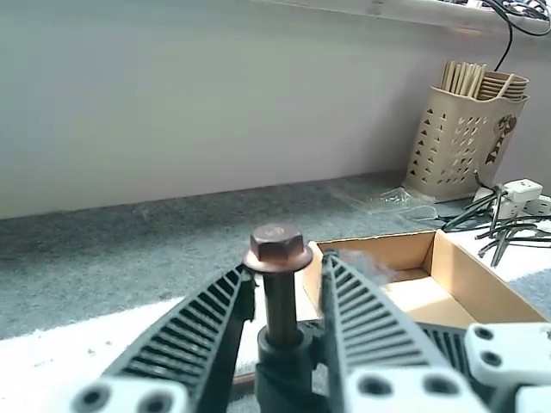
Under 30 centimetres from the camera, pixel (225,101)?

No

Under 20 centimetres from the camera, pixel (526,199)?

No

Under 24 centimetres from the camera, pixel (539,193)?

No

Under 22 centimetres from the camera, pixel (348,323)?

Yes

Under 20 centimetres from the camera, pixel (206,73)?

No

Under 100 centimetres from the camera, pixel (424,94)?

Yes

